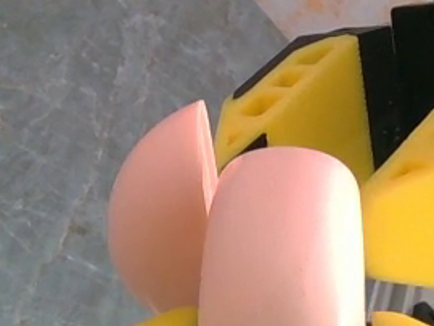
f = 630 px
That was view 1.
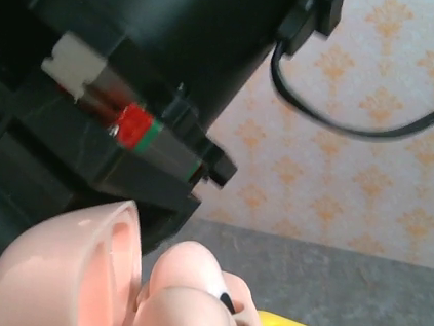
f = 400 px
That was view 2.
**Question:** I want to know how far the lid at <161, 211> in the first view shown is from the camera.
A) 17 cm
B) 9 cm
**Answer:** B) 9 cm

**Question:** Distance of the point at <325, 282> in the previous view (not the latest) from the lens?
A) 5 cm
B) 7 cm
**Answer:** B) 7 cm

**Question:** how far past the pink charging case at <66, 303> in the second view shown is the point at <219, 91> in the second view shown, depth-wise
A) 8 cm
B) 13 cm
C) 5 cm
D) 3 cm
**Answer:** C) 5 cm

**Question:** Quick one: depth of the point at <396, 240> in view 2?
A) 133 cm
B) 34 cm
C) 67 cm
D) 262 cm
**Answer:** C) 67 cm

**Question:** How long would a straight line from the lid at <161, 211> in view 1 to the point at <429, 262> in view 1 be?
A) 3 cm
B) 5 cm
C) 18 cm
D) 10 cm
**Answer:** B) 5 cm

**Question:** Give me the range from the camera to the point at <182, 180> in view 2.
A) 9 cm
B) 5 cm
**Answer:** A) 9 cm

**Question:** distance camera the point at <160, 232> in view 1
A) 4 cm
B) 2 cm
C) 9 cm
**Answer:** C) 9 cm

